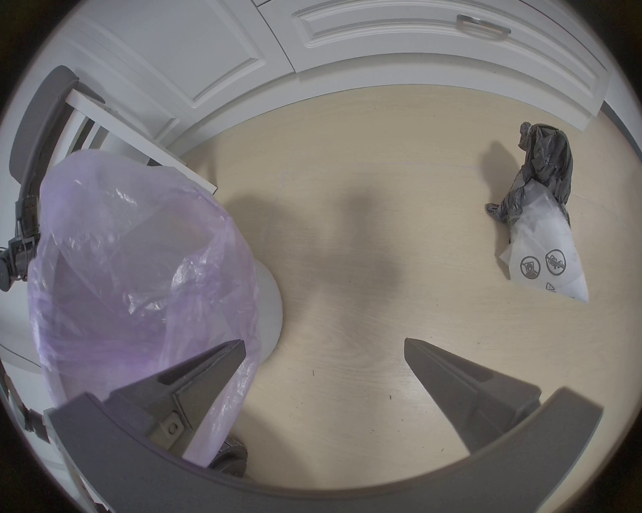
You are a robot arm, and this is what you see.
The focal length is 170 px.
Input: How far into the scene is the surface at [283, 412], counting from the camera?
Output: about 19.7 cm
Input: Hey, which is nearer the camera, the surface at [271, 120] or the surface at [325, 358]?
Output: the surface at [325, 358]
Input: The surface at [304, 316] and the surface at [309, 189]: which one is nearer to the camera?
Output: the surface at [304, 316]
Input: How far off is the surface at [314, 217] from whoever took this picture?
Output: about 25.9 cm
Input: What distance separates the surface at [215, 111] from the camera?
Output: about 38.9 cm
